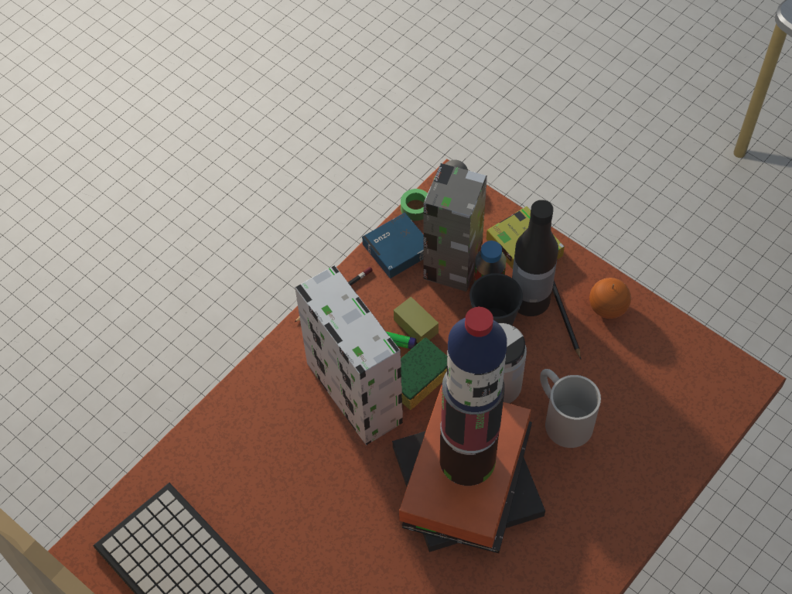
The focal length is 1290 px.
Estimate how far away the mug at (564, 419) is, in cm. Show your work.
Actual span ≈ 10.0 cm
Endpoints: (559, 444), (573, 375)
Span in the image = sqrt((573 - 559)^2 + (444 - 375)^2) = 70 px
Depth = focal length * actual span / span in the image = 1290 * 10.0 / 70 = 184.3 cm
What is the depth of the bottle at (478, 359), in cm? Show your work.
Actual span ≈ 6.3 cm
Endpoints: (447, 358), (504, 360)
Span in the image = sqrt((504 - 447)^2 + (360 - 358)^2) = 57 px
Depth = focal length * actual span / span in the image = 1290 * 6.3 / 57 = 142.6 cm
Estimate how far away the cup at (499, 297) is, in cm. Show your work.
Actual span ≈ 7.7 cm
Endpoints: (471, 286), (520, 306)
Span in the image = sqrt((520 - 471)^2 + (306 - 286)^2) = 53 px
Depth = focal length * actual span / span in the image = 1290 * 7.7 / 53 = 187.4 cm
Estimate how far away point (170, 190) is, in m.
2.994
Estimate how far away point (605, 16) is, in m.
3.252
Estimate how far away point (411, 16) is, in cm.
326.4
